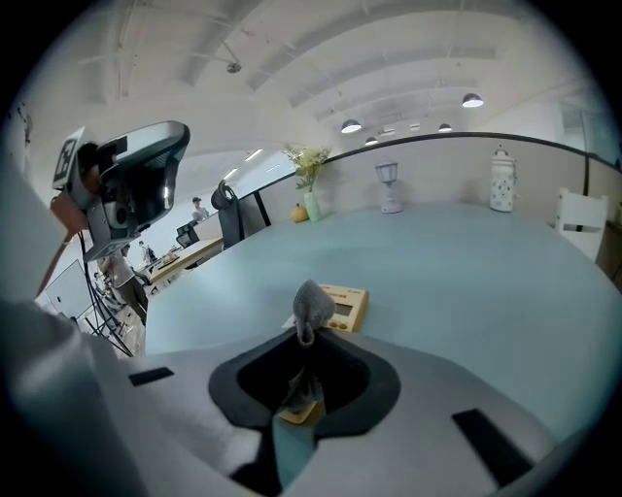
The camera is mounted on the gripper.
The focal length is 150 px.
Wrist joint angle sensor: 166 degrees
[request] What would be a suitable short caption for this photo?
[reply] Gripper holding a cloth above a table
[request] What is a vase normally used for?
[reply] A vase is normally used for holding flowers or other cut plants.
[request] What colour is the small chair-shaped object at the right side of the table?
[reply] The chair-shaped object is white.
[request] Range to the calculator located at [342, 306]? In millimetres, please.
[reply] 153
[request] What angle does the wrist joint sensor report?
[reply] 166 degrees
